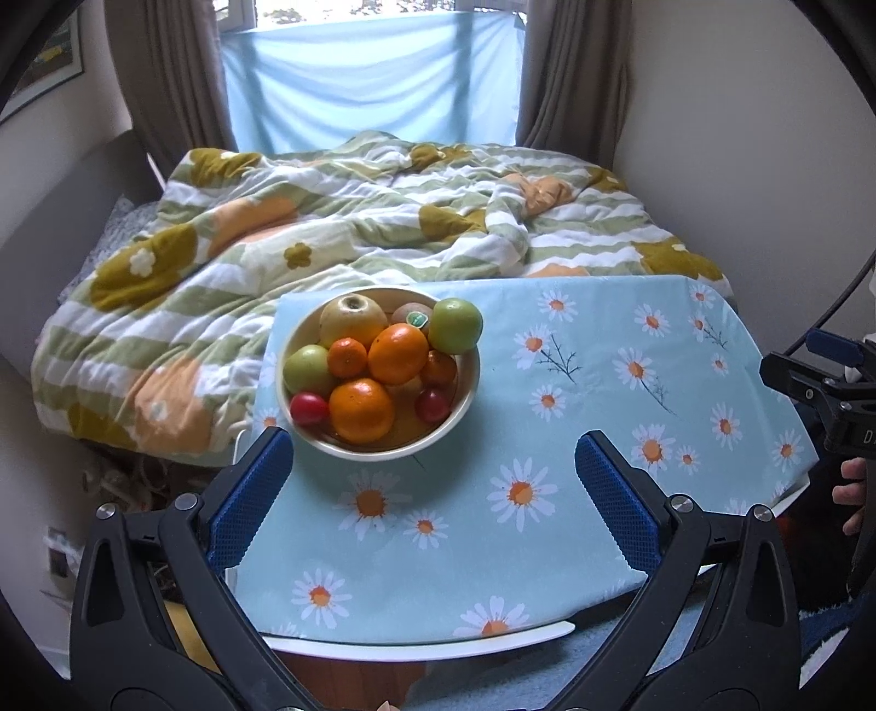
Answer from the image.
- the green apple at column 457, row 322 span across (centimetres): 4.7
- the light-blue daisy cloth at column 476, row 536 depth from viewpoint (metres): 0.247
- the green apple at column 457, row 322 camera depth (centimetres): 30.3
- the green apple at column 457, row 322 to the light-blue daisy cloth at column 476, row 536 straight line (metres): 0.191
